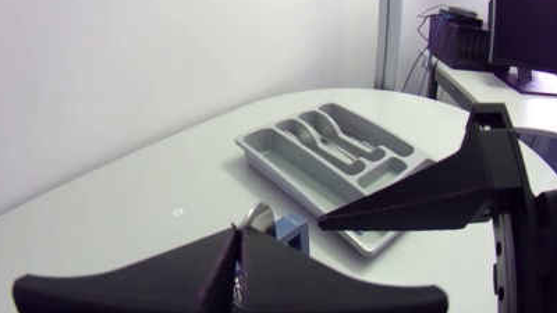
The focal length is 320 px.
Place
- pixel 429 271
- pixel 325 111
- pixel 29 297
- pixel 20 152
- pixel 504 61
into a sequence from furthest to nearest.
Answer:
1. pixel 504 61
2. pixel 325 111
3. pixel 20 152
4. pixel 429 271
5. pixel 29 297

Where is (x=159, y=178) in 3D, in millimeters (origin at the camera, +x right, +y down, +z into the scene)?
(-245, 47, 620)

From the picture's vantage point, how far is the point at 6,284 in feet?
1.19

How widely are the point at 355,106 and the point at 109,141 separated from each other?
0.66 metres

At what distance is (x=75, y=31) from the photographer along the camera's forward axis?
51.3cm

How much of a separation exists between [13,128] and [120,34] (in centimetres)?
31.5

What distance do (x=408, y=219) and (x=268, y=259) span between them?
0.239 feet

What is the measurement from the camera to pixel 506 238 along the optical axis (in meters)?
0.10

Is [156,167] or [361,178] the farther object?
[156,167]

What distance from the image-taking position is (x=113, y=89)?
0.63 metres

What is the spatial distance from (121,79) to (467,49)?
1294 millimetres

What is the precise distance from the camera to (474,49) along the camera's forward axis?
112.2cm

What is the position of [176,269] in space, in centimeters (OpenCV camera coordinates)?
(-2.1, 2.3, 6.0)

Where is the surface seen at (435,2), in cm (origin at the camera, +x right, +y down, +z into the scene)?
(88.6, -83.8, 144.2)

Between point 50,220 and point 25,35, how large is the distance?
14.96 inches

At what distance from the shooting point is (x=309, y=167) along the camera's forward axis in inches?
23.55

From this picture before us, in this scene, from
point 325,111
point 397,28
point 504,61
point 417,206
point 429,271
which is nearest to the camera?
point 417,206

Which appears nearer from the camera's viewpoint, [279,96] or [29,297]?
[29,297]

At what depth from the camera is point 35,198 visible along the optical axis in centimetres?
55.9

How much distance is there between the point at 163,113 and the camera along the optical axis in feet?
2.44

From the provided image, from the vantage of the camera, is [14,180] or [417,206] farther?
[14,180]

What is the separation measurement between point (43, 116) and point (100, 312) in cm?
68.8

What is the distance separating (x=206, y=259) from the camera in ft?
0.23
